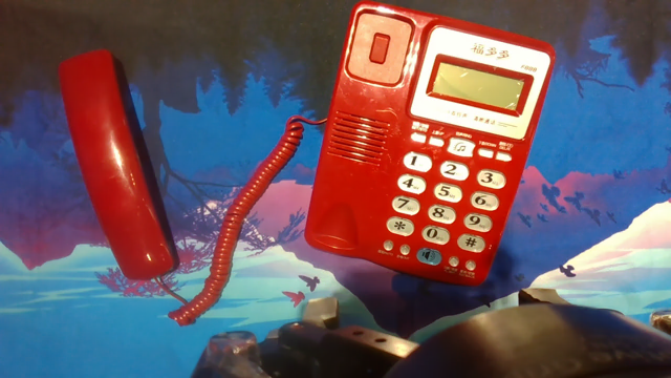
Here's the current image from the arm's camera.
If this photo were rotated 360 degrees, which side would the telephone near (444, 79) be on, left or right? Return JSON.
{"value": "right"}
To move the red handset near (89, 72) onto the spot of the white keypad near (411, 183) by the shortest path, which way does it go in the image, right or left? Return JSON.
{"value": "right"}
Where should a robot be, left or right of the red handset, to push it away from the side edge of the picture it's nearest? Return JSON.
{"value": "left"}
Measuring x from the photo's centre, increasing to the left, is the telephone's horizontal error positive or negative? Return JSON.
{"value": "negative"}
